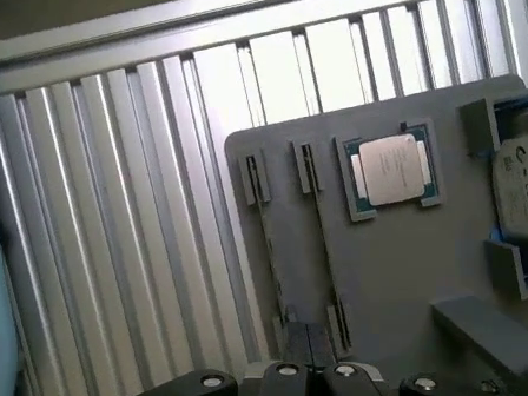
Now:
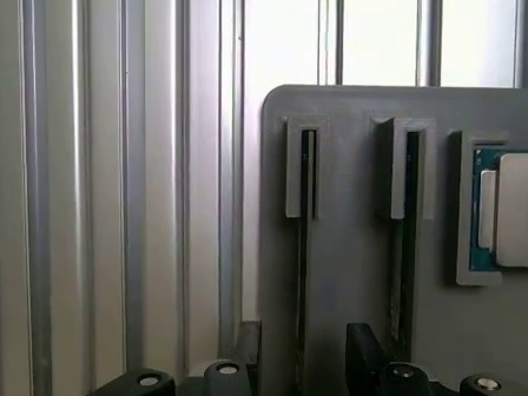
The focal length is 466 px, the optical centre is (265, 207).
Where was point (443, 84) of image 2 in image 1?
[323, 110]
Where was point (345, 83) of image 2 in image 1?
[268, 123]
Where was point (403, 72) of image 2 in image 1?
[301, 108]
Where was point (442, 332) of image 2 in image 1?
[355, 251]
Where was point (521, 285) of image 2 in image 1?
[394, 214]
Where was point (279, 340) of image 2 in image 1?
[264, 276]
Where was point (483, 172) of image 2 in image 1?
[352, 156]
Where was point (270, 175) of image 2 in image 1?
[237, 184]
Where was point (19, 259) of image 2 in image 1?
[106, 265]
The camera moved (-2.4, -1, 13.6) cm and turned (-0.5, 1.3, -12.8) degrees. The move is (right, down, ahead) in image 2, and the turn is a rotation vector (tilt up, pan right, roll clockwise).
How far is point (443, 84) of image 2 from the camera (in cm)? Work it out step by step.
Match in image 1: (323, 110)
Lens distortion: small
With the camera's turn undone = (323, 110) rotated by (0.5, -1.3, 12.8) degrees = (333, 120)
Shift in x = 333 - 443 = -110 px
Pixels from centre = 333 - 265 = 68 px
Depth = (focal length * move right - pixels from centre * move ahead) / shift = (466 * (-2.4) - 68 * 13.6) / (-110) = (-1118.4 - 924.8) / (-110) = -2043.2 / (-110) = 18.6 cm
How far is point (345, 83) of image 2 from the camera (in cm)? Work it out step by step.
Match in image 1: (268, 123)
Lens distortion: small
With the camera's turn undone = (268, 123) rotated by (0.5, -1.3, 12.8) degrees = (277, 120)
Shift in x = 277 - 345 = -68 px
Pixels from centre = 277 - 265 = 12 px
Depth = (focal length * move right - pixels from centre * move ahead) / shift = (466 * (-2.4) - 12 * 13.6) / (-68) = (-1118.4 - 163.2) / (-68) = -1281.6 / (-68) = 18.8 cm
